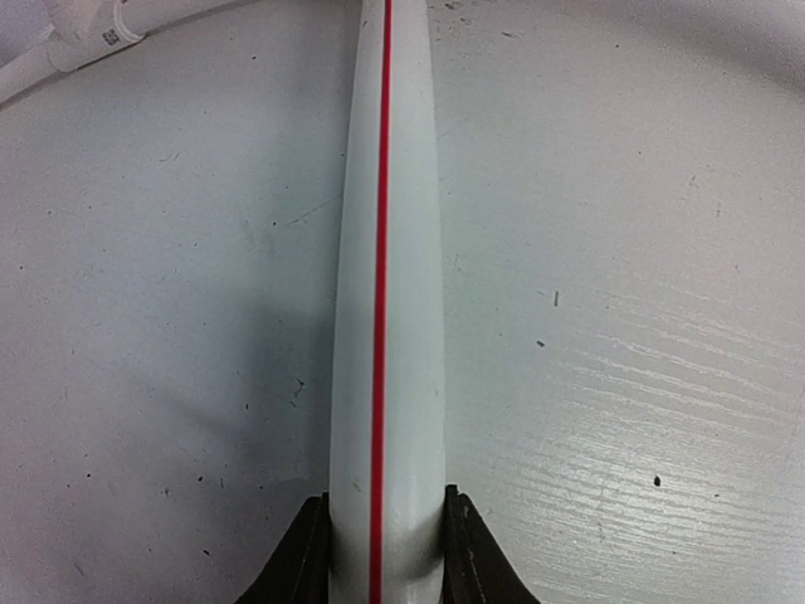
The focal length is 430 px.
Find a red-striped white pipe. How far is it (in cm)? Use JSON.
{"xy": [386, 453], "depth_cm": 8.9}
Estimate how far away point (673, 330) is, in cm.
10.0
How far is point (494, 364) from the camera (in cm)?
10.5
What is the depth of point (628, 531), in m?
0.085
